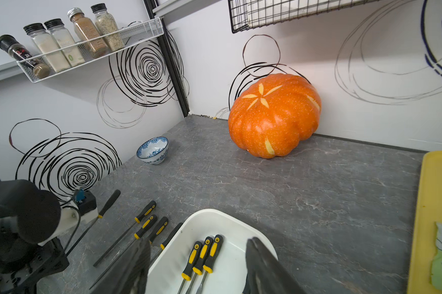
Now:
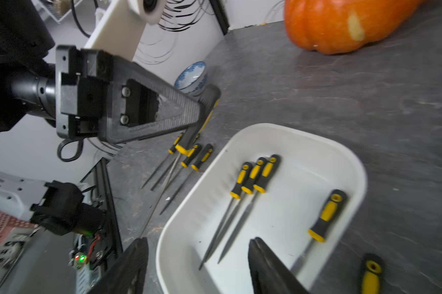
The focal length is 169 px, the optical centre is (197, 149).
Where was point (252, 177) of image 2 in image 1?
[201, 257]
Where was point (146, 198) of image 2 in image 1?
[84, 277]
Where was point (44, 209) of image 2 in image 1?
moved
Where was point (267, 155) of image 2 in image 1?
[213, 235]
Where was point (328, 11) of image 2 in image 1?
[253, 134]
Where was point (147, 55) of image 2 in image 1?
[114, 120]
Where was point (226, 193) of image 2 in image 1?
[178, 274]
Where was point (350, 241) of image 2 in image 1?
out of view
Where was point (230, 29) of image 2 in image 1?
[189, 113]
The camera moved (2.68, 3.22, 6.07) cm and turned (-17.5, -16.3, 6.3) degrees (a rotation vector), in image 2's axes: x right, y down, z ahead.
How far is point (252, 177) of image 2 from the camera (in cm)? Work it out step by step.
In image 1: (201, 257)
Lens distortion: small, but non-square pixels can throw off triangulation
Estimated depth ≈ 27.0 cm
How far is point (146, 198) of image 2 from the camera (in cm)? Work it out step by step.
In image 1: (84, 277)
Lens distortion: small, but non-square pixels can throw off triangulation
Estimated depth ≈ 40.9 cm
